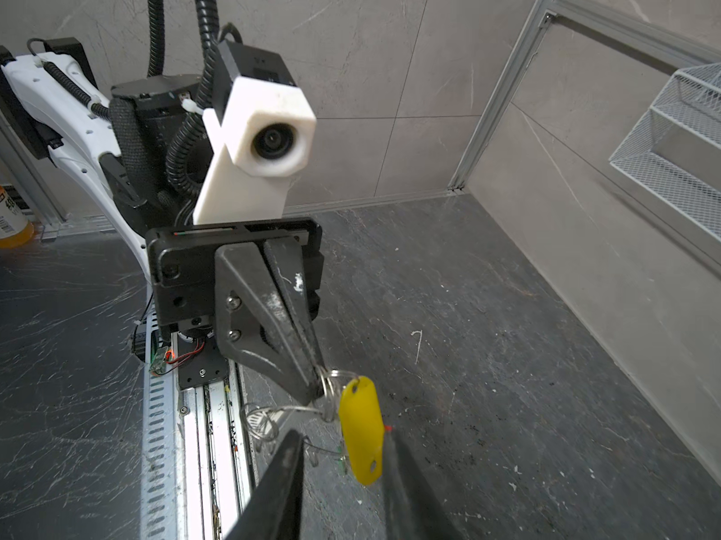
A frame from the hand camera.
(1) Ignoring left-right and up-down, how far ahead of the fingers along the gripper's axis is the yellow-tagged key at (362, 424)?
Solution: Roughly 1.0 inches.
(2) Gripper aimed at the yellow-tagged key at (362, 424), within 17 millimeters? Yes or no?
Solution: no
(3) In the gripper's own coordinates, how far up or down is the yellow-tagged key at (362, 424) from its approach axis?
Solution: Down 1.0 inches.
